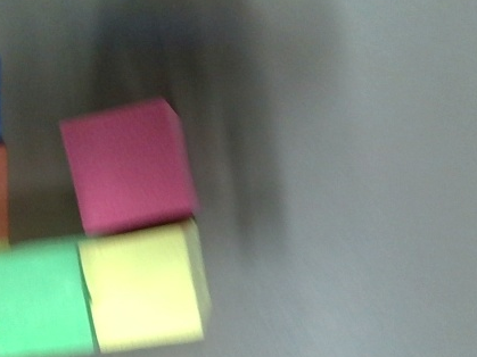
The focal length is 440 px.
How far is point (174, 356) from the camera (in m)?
0.31
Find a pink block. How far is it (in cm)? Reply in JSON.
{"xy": [126, 152], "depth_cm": 23.1}
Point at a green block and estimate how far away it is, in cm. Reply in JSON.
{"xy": [33, 292], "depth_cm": 23.9}
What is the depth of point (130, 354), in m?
0.31
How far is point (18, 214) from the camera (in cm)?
29.8
